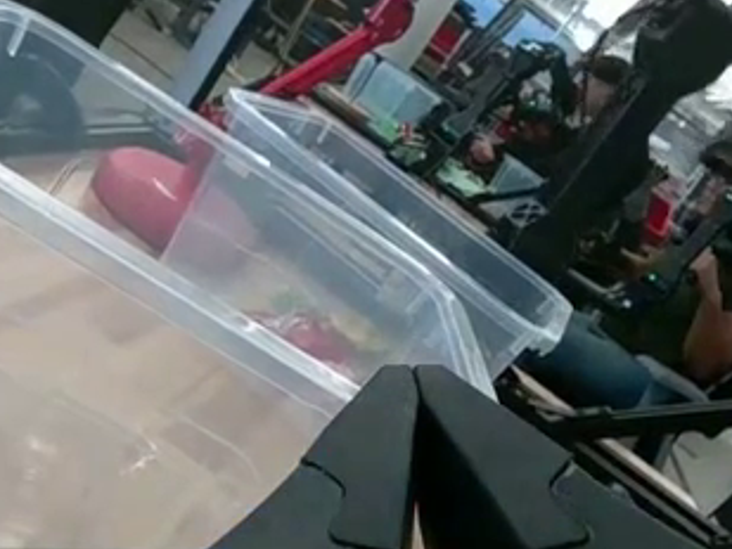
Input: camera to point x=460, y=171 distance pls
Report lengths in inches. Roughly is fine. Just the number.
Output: 81
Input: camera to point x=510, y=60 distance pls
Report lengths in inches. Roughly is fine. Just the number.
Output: 70
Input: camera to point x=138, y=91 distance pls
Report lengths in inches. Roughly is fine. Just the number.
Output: 12
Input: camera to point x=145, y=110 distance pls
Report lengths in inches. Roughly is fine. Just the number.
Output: 12
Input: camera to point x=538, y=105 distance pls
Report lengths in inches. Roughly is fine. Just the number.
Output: 73
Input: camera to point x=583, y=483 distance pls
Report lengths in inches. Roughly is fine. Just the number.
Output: 3
